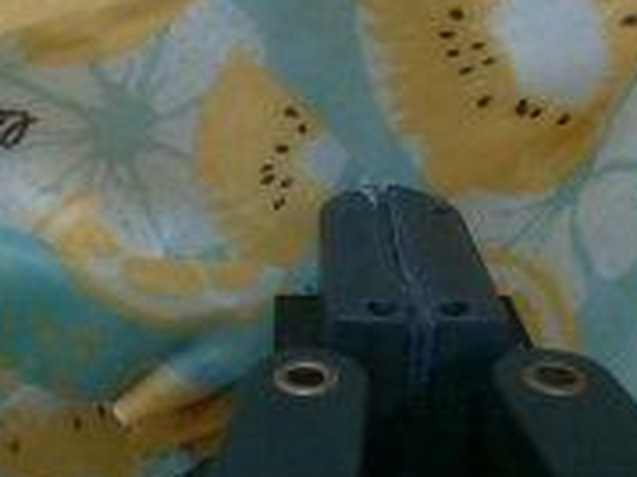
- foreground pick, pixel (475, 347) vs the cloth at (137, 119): pixel (475, 347)
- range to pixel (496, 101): 15 centimeters
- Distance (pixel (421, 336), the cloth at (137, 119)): 9 centimeters
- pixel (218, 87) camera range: 15 centimeters
